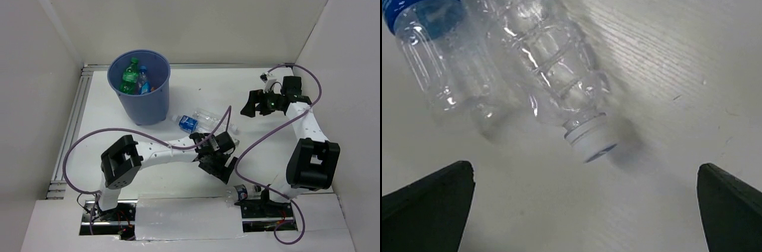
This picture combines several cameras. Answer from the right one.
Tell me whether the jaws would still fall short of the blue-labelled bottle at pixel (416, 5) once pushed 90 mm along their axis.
yes
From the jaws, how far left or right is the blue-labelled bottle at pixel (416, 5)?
5.3 in left
